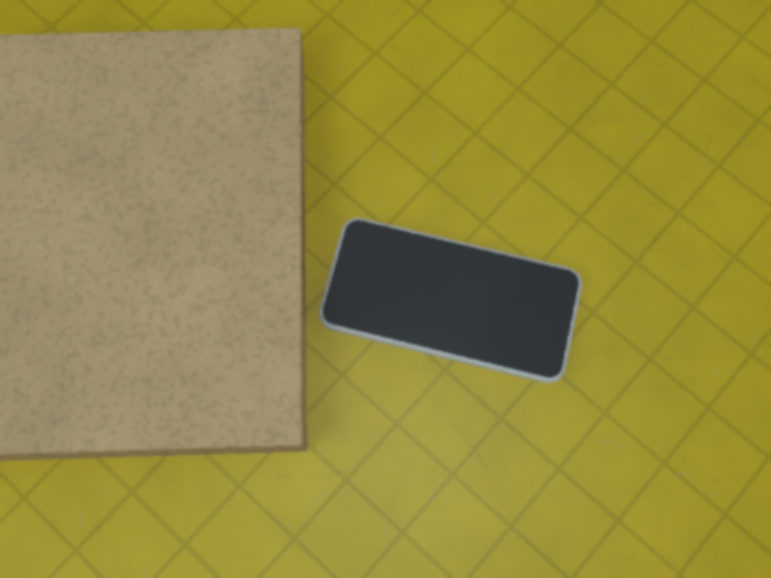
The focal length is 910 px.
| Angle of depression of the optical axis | 74° |
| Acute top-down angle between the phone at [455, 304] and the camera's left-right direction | 14° |
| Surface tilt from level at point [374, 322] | 0° |
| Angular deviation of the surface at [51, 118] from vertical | 90° |
